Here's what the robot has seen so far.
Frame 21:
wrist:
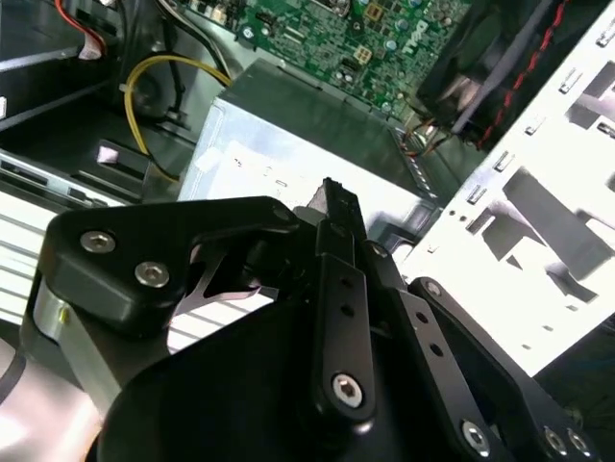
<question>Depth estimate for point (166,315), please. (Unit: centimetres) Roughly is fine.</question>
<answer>roughly 8 cm</answer>
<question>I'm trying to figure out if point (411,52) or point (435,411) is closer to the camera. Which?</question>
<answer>point (435,411)</answer>
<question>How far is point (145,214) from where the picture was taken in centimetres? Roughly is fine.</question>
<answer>roughly 9 cm</answer>
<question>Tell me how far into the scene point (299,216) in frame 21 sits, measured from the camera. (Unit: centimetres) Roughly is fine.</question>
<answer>roughly 13 cm</answer>
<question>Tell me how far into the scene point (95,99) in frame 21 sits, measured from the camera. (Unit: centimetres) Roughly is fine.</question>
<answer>roughly 34 cm</answer>
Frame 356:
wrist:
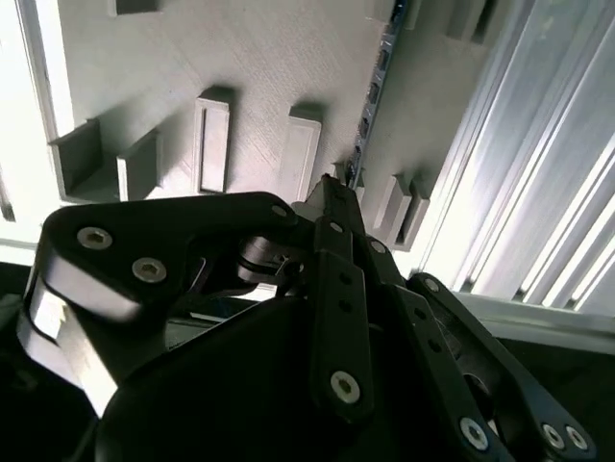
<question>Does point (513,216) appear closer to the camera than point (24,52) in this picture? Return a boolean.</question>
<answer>false</answer>
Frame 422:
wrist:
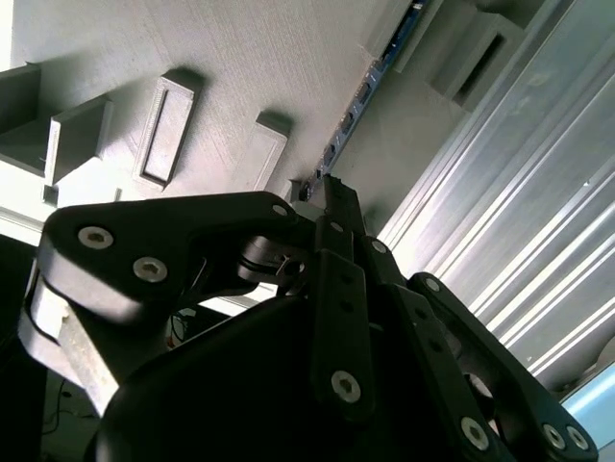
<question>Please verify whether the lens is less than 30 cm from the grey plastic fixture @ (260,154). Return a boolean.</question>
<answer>true</answer>
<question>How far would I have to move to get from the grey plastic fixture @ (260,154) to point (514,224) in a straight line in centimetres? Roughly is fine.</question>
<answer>roughly 15 cm</answer>
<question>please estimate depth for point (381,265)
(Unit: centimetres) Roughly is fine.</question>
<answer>roughly 12 cm</answer>
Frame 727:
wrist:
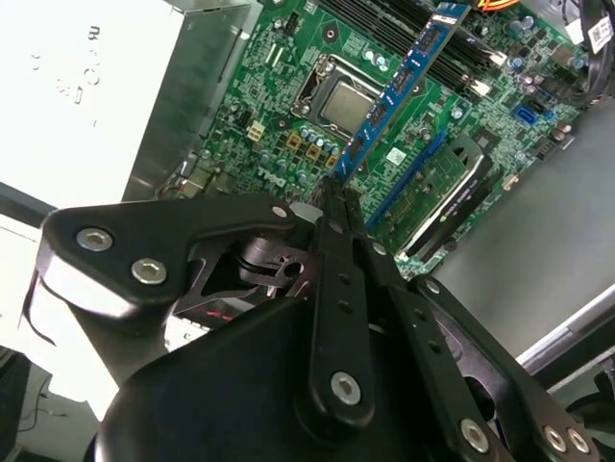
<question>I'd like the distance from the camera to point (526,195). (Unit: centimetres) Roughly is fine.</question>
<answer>roughly 31 cm</answer>
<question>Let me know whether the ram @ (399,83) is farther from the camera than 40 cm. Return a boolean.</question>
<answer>false</answer>
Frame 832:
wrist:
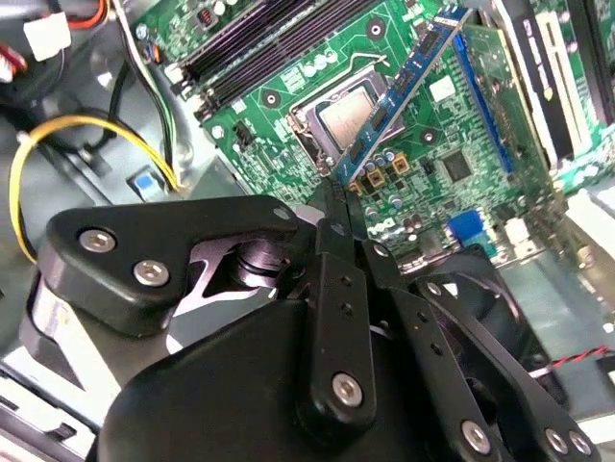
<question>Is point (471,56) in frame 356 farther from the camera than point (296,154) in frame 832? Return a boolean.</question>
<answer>false</answer>
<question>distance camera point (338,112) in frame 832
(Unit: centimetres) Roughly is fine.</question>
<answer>roughly 24 cm</answer>
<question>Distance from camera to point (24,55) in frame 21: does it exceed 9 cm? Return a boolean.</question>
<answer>true</answer>
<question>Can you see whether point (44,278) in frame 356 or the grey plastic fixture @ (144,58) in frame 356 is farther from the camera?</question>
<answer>the grey plastic fixture @ (144,58) in frame 356</answer>
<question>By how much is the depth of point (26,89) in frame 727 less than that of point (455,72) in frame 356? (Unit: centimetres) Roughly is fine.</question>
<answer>3 cm</answer>
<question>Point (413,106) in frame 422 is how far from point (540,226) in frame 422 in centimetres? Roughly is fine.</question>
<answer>roughly 11 cm</answer>
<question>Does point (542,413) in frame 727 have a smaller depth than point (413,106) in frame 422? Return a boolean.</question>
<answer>true</answer>
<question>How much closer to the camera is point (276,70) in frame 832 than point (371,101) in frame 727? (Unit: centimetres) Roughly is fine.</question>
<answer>5 cm</answer>
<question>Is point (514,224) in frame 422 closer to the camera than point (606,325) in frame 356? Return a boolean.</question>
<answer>true</answer>
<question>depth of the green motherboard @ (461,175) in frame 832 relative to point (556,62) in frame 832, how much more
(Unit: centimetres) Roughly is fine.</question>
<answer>roughly 5 cm</answer>
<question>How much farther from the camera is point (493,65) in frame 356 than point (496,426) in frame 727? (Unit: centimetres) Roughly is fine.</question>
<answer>10 cm</answer>
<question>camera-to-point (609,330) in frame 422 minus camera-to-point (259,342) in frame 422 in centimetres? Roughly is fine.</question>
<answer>roughly 19 cm</answer>
